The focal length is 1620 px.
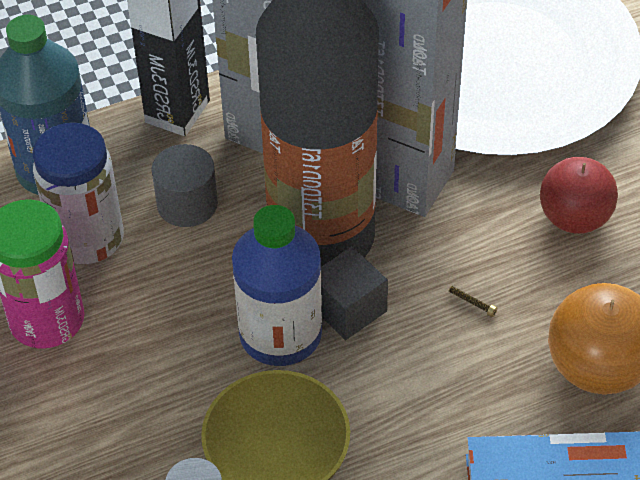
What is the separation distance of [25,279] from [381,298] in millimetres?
276

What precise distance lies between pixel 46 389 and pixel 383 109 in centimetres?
34.0

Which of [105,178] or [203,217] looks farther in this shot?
[203,217]

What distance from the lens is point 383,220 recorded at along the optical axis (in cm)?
134.5

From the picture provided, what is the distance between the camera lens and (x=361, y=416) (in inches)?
48.39

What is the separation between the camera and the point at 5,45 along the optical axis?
2429 millimetres

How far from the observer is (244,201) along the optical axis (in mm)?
1359

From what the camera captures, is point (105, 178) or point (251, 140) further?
point (251, 140)

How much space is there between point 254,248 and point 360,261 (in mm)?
118

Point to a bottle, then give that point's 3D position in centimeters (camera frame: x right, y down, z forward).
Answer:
(36,91), at (-22.3, -11.7, 127.2)

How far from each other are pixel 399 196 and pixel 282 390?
0.693 feet

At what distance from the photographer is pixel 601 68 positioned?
1433mm

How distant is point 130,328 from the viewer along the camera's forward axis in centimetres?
128.2

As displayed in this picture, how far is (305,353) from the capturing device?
125.6cm

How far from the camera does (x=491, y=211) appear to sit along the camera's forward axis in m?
1.349

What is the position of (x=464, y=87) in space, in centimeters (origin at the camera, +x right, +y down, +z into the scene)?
(12.8, -13.5, 143.0)

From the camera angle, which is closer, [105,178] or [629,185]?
[105,178]

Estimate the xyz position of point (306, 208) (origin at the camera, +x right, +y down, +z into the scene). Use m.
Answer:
(-0.010, -0.024, 1.245)

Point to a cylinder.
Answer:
(185,185)
